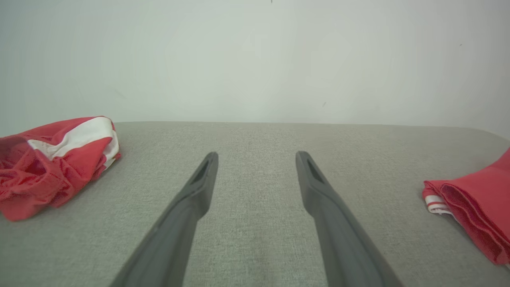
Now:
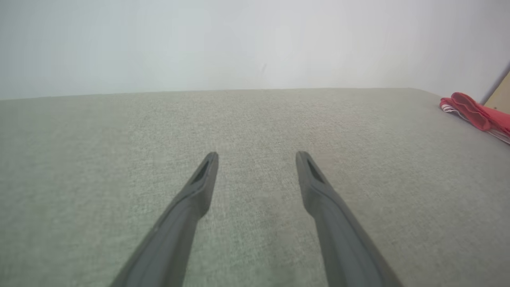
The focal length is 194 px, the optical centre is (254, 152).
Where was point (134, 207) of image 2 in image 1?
[258, 197]
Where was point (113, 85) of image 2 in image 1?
[209, 114]
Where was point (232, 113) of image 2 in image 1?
[307, 144]
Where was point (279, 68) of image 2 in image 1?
[339, 106]
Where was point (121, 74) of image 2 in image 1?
[217, 107]
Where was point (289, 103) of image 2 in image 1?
[350, 139]
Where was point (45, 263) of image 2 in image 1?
[218, 218]
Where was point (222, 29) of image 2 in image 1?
[295, 76]
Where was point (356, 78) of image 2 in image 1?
[414, 117]
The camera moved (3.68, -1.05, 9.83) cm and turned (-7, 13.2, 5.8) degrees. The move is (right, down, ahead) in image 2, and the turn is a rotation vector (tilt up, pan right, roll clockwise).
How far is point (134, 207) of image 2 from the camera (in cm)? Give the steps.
Same point in image 1: (258, 197)
Lens distortion: small
Corrected for the turn = (258, 197) rotated by (7, -13.2, -5.8) degrees = (216, 175)
Parallax in x = 216 - 134 = 82 px
Pixels from centre = 216 - 254 = -38 px
Depth = (focal length · move right - pixels from centre · move ahead) / parallax = (194 · 3.68 - (-38) · 9.83) / 82 = (713.92 - (-373.54)) / 82 = 1087.46 / 82 = 13.3 cm
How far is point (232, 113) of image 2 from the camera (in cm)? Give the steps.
Same point in image 1: (307, 144)
Lens distortion: small
Corrected for the turn = (307, 144) rotated by (7, -13.2, -5.8) degrees = (259, 118)
Parallax in x = 259 - 232 = 27 px
Pixels from centre = 259 - 254 = 5 px
Depth = (focal length · move right - pixels from centre · move ahead) / parallax = (194 · 3.68 - 5 · 9.83) / 27 = (713.92 - 49.15) / 27 = 664.77 / 27 = 24.6 cm
